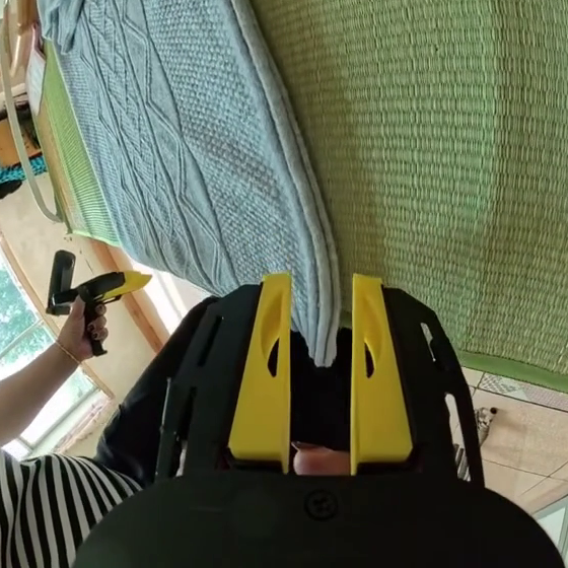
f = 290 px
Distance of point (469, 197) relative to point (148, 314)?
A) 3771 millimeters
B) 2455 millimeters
A
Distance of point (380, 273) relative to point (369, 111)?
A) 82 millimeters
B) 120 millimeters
B
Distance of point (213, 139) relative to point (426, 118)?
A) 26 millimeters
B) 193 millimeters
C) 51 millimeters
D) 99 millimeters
B
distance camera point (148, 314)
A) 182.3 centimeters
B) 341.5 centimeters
B
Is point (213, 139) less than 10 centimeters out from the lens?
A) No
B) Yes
A
